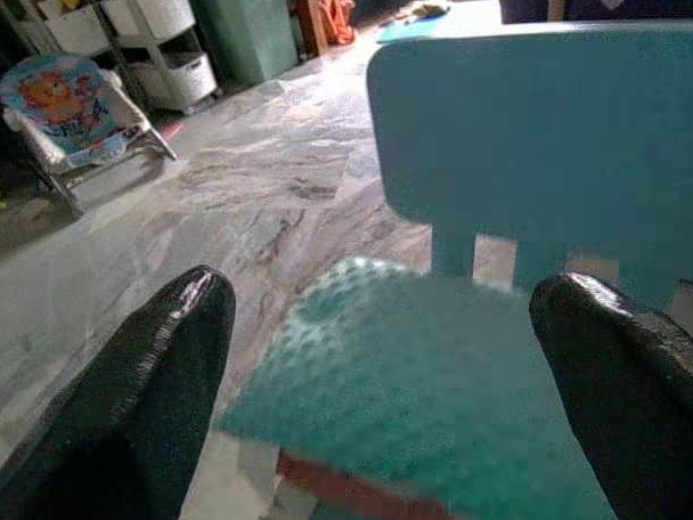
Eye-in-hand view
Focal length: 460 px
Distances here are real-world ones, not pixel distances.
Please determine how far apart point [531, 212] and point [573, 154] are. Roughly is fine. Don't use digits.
seven centimetres
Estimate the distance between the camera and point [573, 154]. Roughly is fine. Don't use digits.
forty centimetres
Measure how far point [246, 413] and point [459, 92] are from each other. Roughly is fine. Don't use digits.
thirty-five centimetres
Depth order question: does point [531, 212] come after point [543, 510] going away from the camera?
yes
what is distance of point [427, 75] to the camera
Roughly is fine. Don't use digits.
forty-three centimetres
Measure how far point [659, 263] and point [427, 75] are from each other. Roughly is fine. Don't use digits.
twenty-seven centimetres
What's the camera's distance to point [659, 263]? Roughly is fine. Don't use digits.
forty-one centimetres
